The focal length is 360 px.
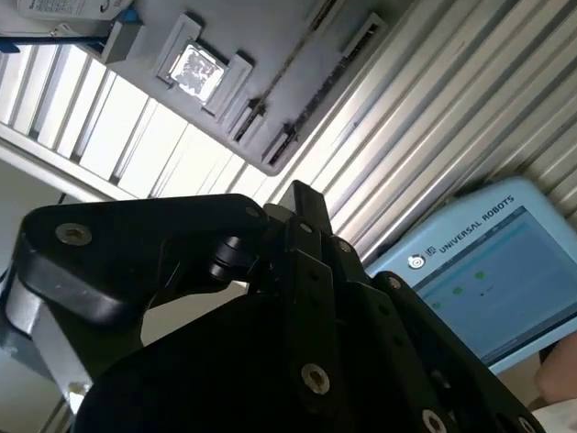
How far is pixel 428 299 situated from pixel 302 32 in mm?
289

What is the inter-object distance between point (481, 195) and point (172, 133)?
0.937 ft

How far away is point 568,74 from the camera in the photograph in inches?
11.91

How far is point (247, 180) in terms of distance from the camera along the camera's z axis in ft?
1.159

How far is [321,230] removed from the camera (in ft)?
0.425

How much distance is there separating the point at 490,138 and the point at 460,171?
3.8 centimetres

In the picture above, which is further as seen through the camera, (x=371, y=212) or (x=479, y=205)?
(x=371, y=212)

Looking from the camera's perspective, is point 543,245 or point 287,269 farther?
point 543,245

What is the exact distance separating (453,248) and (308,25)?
0.240 m

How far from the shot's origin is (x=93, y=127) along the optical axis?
0.330 metres

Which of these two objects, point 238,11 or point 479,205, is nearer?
point 238,11

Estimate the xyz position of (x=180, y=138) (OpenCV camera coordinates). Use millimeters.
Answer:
(-100, -72, 334)

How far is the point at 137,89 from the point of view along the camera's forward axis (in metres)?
0.313

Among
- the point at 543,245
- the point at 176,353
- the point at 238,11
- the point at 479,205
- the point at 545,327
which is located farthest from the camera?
the point at 545,327

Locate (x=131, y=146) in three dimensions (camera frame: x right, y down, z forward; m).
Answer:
(-0.147, -0.066, 0.338)

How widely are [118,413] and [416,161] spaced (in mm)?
334

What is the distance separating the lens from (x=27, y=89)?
1.033 feet

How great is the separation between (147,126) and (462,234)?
1.016 ft

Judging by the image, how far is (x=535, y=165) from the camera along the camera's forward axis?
0.341 meters

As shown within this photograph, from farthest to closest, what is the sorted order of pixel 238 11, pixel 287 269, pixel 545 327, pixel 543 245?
pixel 545 327 > pixel 543 245 > pixel 238 11 > pixel 287 269

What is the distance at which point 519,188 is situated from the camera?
1.041 feet

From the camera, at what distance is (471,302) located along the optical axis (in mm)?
385

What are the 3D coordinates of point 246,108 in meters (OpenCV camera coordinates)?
(-0.034, -0.088, 0.294)
